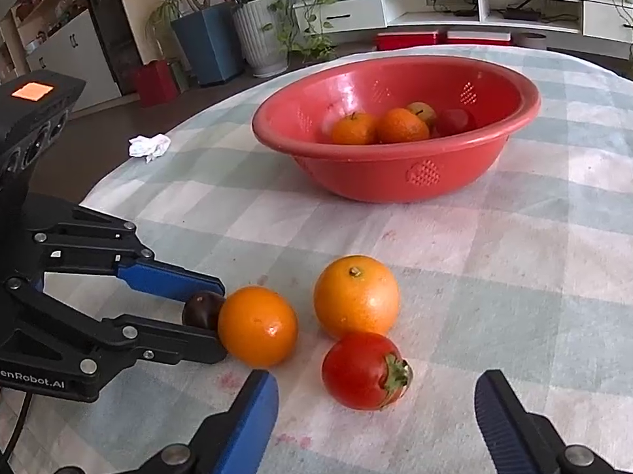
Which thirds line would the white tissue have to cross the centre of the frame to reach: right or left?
Right.
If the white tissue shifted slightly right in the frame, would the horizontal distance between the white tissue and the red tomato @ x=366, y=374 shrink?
Yes.
